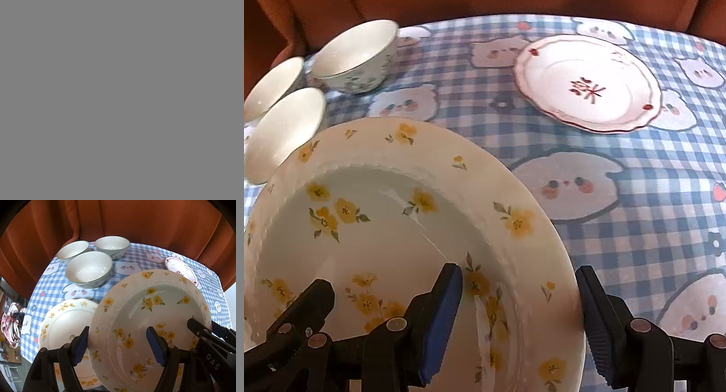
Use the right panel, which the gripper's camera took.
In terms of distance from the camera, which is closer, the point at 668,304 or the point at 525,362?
the point at 525,362

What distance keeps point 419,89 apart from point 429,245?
0.261 m

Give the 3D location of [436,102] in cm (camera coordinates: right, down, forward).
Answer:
(-5.9, -11.1, 31.7)

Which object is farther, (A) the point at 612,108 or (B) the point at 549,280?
(A) the point at 612,108

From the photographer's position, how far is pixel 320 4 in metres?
0.324

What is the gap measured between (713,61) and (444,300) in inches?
22.72

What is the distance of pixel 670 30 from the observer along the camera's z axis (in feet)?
1.193

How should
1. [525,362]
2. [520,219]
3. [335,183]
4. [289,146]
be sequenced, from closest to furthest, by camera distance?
[525,362] → [520,219] → [335,183] → [289,146]

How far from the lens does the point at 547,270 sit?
101 mm

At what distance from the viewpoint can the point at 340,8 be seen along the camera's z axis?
0.346 m

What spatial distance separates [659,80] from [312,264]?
44.6 centimetres

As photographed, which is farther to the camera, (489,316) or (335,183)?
(335,183)

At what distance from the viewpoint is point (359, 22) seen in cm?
39.1

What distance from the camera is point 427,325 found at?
7.6 cm

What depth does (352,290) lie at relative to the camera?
0.136 meters

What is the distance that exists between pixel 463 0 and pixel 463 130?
0.874 feet

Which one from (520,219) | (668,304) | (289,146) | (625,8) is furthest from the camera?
(625,8)

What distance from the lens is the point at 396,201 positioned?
0.446 ft

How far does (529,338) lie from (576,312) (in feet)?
0.066

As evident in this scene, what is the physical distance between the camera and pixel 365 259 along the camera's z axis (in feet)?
0.458

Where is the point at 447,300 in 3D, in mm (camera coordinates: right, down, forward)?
(-14, 37, 93)

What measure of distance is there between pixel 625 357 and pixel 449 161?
0.105m

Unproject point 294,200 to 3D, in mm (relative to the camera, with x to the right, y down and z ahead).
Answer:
(-110, 2, 132)
